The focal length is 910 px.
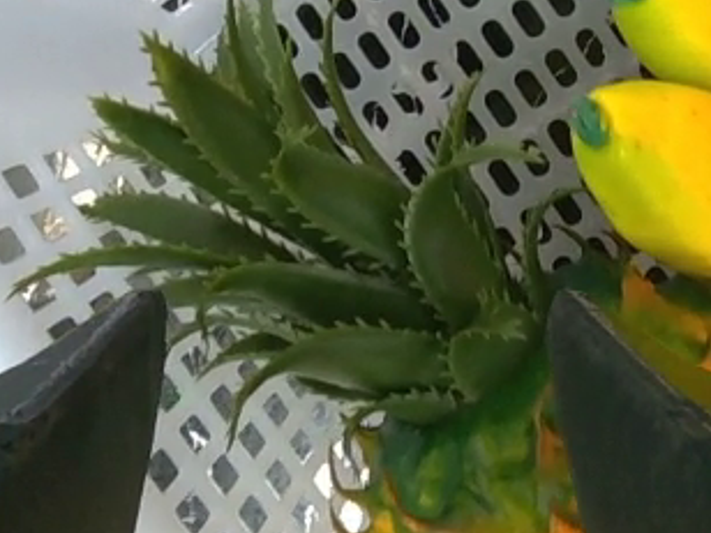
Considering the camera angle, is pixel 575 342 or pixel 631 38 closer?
pixel 575 342

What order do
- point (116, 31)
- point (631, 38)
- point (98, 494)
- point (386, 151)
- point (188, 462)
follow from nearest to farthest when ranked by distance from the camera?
point (98, 494)
point (631, 38)
point (188, 462)
point (116, 31)
point (386, 151)

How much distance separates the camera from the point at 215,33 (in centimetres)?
23.6

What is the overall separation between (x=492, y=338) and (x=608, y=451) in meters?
0.053

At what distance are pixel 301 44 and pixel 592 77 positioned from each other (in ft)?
0.254

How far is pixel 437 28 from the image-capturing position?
0.235 metres

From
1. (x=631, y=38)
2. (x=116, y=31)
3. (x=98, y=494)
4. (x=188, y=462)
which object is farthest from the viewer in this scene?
(x=116, y=31)

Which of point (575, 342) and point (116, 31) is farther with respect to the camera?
point (116, 31)

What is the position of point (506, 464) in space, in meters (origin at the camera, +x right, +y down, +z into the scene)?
(0.026, 0.034, 0.161)

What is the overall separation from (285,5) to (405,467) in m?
0.125

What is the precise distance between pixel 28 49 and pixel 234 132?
2.36 inches

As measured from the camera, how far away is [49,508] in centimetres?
9.8

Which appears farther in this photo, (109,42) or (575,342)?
(109,42)

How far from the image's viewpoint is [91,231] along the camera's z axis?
193mm

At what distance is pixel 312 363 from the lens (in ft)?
0.568

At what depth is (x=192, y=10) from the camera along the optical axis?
0.731ft

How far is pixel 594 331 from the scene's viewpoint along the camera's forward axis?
4.84 inches

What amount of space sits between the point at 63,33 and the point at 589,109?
0.381 ft

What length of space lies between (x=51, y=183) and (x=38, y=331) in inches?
1.43

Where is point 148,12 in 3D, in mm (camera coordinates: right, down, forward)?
(-50, -61, 213)

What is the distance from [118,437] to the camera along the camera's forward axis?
0.406ft

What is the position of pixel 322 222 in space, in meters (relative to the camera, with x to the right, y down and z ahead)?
(-0.006, -0.008, 0.167)

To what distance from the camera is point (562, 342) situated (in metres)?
0.139
